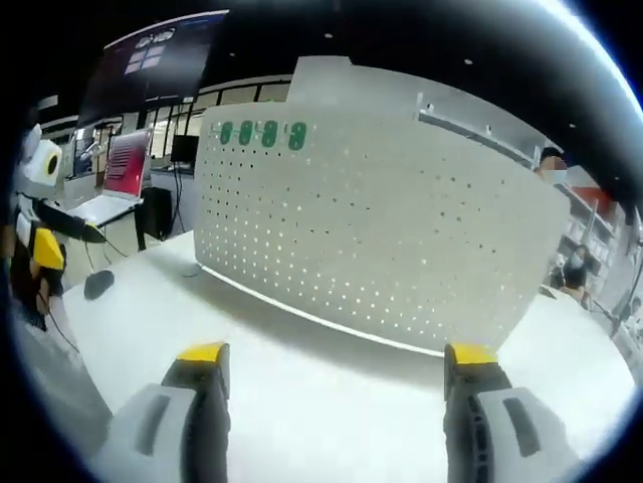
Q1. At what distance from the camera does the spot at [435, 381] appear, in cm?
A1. Its depth is about 28.4 centimeters.

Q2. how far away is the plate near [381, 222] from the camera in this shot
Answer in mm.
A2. Somewhere near 296 millimeters.

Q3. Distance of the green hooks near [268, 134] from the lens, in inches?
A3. Its depth is about 11.7 inches.

